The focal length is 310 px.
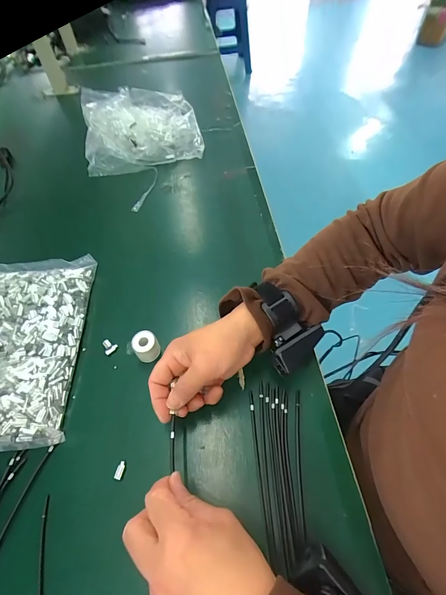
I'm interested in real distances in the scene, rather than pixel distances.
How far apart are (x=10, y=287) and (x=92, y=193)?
0.34 metres

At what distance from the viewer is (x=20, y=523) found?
30.3 cm

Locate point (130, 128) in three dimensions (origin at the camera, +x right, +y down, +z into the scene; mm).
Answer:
(-187, -343, 619)

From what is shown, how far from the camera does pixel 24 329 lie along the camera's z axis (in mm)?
385

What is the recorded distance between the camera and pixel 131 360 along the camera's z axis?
39.2cm

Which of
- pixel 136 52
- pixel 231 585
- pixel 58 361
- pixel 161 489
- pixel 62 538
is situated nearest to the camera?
pixel 231 585

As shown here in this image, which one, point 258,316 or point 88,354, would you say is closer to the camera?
point 258,316

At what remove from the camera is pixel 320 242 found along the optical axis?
1.108 feet

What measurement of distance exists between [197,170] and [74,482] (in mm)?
543

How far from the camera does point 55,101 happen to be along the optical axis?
0.79 meters

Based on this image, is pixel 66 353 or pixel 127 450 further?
pixel 66 353

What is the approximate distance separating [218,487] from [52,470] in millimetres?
179

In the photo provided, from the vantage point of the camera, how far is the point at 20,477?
324mm

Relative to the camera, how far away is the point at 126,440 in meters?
0.34

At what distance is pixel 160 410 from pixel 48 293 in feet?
0.77

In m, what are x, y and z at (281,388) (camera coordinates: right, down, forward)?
(0.068, 0.106, 0.354)

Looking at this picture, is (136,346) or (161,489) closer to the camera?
(161,489)

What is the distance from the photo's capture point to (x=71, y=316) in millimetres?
408

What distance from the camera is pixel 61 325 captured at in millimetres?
397

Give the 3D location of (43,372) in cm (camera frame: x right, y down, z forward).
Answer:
(-21.3, 8.8, 36.2)

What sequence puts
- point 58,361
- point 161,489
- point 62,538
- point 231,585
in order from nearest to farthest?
point 231,585 < point 161,489 < point 62,538 < point 58,361

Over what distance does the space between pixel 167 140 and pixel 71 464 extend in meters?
0.58

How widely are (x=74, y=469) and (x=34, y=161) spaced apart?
0.67m
